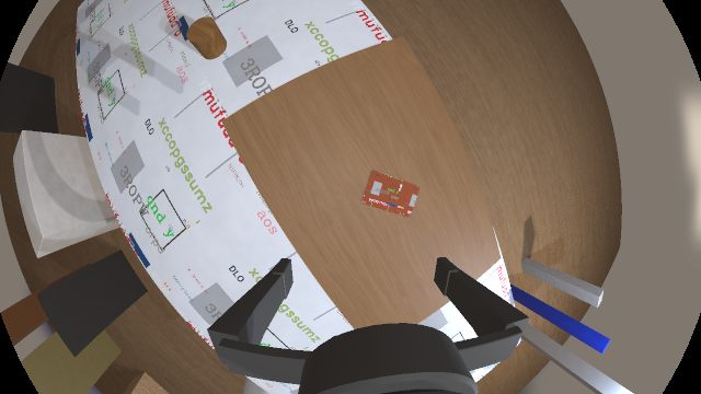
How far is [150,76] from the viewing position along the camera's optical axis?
258 mm

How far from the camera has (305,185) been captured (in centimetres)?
33.2

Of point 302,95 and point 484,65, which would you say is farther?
point 484,65

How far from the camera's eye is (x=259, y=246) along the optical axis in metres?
0.329

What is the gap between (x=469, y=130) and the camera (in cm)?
131.5

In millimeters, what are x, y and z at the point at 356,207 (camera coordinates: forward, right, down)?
(349, 9, 16)

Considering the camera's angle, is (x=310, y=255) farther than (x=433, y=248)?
No

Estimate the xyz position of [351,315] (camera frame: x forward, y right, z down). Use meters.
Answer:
(0.368, 0.001, 0.209)

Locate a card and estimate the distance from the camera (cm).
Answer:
(390, 194), 35.5 cm

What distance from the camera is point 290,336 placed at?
0.353 meters

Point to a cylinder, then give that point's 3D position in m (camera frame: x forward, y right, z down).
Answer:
[207, 37], at (0.225, -0.202, -0.225)

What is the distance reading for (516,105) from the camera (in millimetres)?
1382

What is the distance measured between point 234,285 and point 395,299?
280 mm

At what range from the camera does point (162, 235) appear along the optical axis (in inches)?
11.62

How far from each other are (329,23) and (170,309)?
1.760 meters

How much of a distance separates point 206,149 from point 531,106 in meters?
2.202

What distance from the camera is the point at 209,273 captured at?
31.7 cm

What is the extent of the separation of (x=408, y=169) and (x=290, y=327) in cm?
33.9
